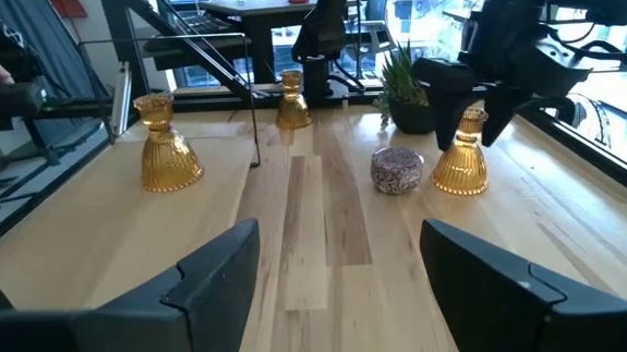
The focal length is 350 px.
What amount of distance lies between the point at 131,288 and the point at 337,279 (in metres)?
0.167

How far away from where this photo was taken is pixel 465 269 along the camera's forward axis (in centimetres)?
8.1

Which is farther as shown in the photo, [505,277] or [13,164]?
[13,164]

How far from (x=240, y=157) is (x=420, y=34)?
341.4 cm

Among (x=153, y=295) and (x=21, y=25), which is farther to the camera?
(x=21, y=25)

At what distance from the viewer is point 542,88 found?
320 mm

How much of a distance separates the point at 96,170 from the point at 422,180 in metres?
0.404

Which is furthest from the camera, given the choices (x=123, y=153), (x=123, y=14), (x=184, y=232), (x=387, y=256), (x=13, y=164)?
(x=13, y=164)

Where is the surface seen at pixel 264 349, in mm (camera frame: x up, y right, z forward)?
(-129, -36, 262)

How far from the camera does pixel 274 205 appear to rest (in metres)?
0.425

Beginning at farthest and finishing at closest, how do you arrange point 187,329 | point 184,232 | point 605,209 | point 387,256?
point 605,209 > point 387,256 > point 184,232 > point 187,329

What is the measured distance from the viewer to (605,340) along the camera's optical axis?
0.048 metres

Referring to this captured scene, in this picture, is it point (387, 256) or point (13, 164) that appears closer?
point (387, 256)

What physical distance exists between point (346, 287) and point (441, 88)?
0.683ft

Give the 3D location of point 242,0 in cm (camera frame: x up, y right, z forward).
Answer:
(70.0, -28.3, 138.9)

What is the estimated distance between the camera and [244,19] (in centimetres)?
113.8

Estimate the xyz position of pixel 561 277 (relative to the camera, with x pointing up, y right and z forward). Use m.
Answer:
(-0.020, 0.048, 0.068)

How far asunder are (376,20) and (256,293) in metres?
3.454

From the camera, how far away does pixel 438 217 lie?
0.389m

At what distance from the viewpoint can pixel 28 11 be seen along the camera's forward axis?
7.862 feet

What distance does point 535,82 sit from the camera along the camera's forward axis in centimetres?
32.3

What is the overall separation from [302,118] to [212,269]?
0.575m

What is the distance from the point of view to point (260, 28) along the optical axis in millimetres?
1150
